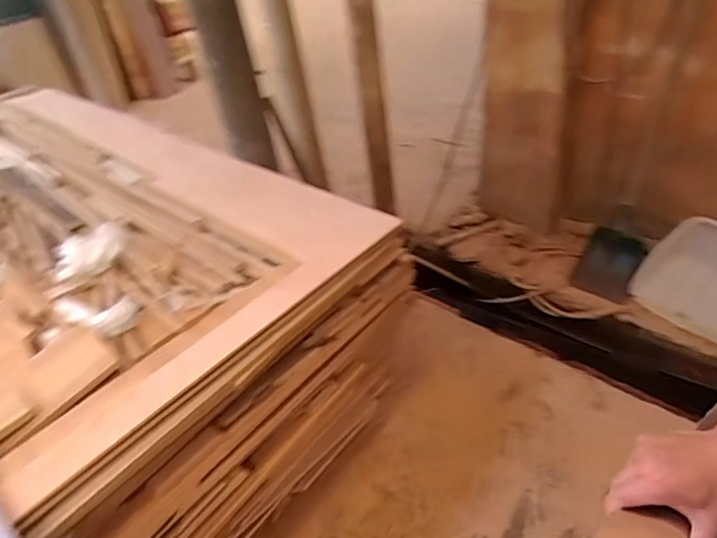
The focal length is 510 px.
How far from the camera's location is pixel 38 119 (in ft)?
7.489

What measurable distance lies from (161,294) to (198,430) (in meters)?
0.353

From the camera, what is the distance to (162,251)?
1.373m

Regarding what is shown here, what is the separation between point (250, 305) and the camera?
1.181 m

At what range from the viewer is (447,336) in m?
1.947

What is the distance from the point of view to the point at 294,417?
1.305 metres

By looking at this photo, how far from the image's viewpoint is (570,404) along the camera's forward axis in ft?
5.634

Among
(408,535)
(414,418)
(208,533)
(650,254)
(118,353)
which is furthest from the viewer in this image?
(650,254)

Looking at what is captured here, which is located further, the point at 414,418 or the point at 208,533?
the point at 414,418

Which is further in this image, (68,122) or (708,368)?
(68,122)

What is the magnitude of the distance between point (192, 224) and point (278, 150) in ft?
1.548

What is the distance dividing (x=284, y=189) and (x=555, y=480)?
46.43 inches

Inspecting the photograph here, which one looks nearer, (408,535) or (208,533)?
(208,533)

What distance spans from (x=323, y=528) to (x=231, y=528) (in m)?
0.353

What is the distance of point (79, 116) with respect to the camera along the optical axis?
222.7cm

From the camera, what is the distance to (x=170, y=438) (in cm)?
102.4

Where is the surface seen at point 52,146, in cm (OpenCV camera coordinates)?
(-118.6, -47.4, 198.4)

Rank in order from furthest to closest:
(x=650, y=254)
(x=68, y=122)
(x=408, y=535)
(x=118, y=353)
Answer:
1. (x=68, y=122)
2. (x=650, y=254)
3. (x=408, y=535)
4. (x=118, y=353)

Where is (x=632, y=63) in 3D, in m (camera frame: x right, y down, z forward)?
(0.987, -0.741, 1.841)

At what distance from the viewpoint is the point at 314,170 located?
1.991m

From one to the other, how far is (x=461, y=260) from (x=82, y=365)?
5.607 ft

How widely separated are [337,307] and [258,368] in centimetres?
24.9

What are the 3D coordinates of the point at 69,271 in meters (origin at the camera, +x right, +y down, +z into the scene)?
(-0.728, 0.006, 1.288)
